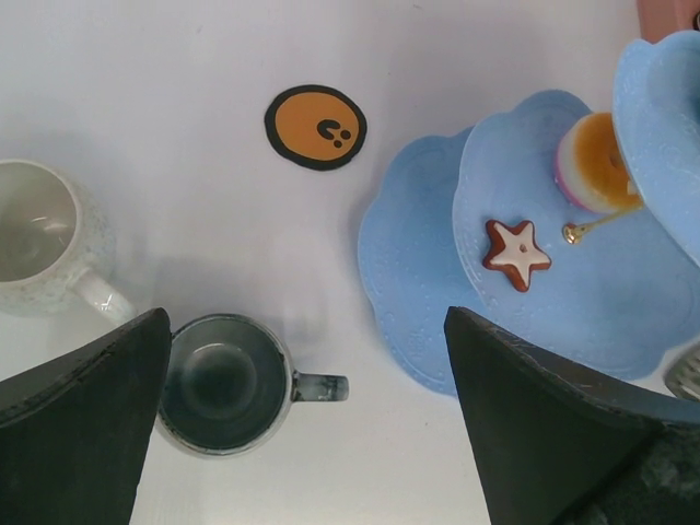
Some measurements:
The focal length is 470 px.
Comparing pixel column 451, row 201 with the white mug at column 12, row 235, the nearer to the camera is the white mug at column 12, row 235.
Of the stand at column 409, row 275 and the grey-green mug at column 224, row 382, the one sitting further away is the stand.
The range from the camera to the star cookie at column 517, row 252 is 12.2in.
